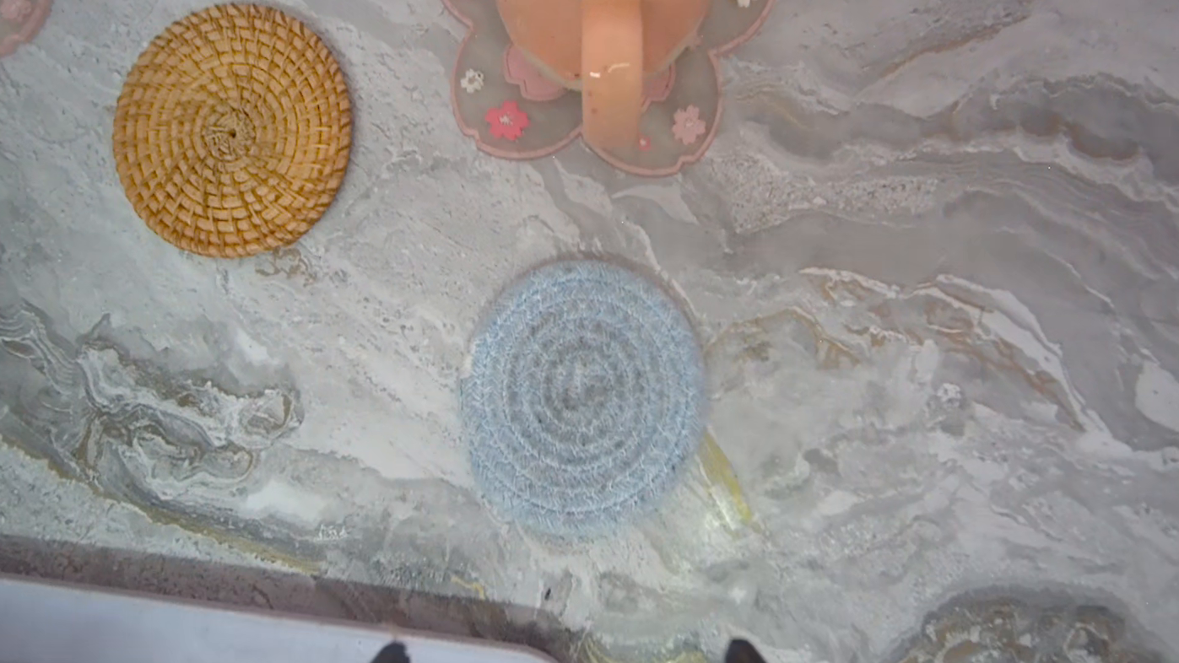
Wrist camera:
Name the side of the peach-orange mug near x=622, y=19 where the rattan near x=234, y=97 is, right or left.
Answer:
left
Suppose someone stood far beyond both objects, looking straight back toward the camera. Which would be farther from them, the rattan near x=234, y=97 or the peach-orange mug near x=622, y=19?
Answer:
the peach-orange mug
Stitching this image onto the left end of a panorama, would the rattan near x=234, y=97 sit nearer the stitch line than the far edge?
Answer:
no
